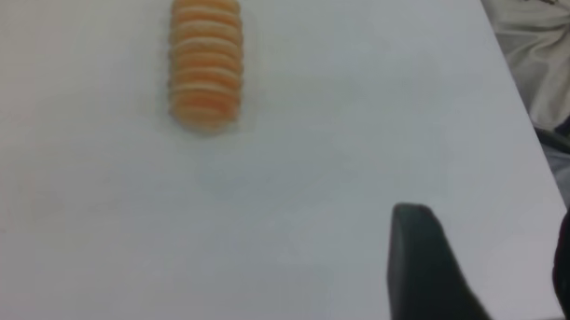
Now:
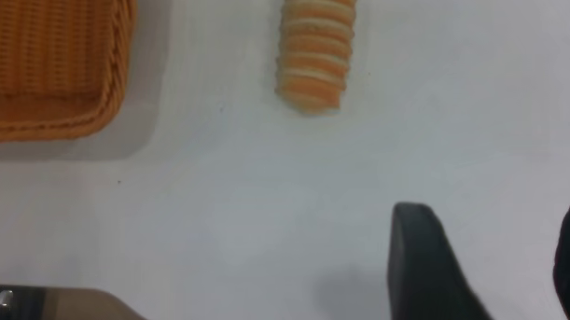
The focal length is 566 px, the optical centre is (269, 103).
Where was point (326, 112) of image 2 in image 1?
[224, 131]
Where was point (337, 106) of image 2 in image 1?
[234, 120]
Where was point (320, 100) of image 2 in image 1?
[214, 111]
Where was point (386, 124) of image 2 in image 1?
[286, 135]
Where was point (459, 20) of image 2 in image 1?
[341, 37]
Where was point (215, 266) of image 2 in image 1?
[117, 305]
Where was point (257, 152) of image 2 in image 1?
[157, 178]
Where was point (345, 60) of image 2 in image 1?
[237, 74]
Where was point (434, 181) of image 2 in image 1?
[341, 182]
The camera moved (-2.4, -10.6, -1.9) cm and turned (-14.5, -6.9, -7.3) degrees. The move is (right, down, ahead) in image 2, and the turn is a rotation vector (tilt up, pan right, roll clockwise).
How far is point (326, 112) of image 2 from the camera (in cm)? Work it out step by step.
Same point in image 1: (224, 131)
Lens distortion: small
Without the rotation = (224, 131) rotated by (14.5, 6.9, 7.3) degrees = (298, -15)
Shift in y = -15 - 112 = -127 px
Pixels from centre = -15 - 103 = -118 px
Depth = (focal length · move down - pixels from centre · move ahead) / shift = (566 · (-10.6) - (-118) · (-1.9)) / (-127) = (-5999.6 - 224.2) / (-127) = -6223.8 / (-127) = 49.0 cm
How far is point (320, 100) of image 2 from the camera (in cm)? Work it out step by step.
Same point in image 1: (214, 111)
Lens distortion: small
Without the rotation = (214, 111) rotated by (14.5, 6.9, 7.3) degrees = (291, -37)
Shift in y = -37 - 100 = -137 px
Pixels from centre = -37 - 103 = -140 px
Depth = (focal length · move down - pixels from centre · move ahead) / shift = (566 · (-10.6) - (-140) · (-1.9)) / (-137) = (-5999.6 - 266) / (-137) = -6265.6 / (-137) = 45.7 cm
